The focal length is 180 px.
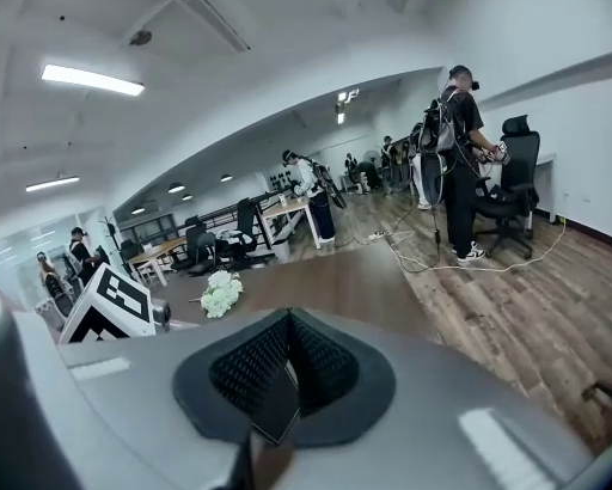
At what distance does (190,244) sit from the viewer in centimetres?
275.6

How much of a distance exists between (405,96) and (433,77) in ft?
3.649

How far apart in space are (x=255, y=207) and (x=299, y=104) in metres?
1.633

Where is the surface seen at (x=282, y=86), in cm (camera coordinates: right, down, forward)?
(-29.3, -219.2, 194.4)

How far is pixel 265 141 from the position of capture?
4.180 m

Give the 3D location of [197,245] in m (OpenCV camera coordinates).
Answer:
(-1.594, 0.040, 2.422)

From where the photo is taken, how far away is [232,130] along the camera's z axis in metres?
2.281

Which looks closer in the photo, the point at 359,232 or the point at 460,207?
the point at 460,207

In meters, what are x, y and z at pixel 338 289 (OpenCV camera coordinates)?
(0.095, 0.131, 0.524)

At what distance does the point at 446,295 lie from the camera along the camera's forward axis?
1220 millimetres

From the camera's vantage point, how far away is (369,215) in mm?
3445

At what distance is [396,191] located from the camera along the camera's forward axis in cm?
440.6

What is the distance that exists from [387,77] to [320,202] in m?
2.054

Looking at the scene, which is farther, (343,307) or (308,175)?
(308,175)

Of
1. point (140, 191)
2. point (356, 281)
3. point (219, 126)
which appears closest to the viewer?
point (356, 281)

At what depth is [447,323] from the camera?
1026 mm

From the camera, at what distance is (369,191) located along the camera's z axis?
5352 mm

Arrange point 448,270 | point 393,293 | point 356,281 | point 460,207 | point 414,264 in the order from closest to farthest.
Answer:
1. point 393,293
2. point 356,281
3. point 460,207
4. point 448,270
5. point 414,264

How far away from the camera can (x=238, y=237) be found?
2.508 metres

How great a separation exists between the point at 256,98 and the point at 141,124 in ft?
8.353

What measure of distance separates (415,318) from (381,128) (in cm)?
568.0

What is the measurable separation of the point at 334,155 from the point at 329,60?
3296 millimetres

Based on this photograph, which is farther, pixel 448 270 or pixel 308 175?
pixel 308 175
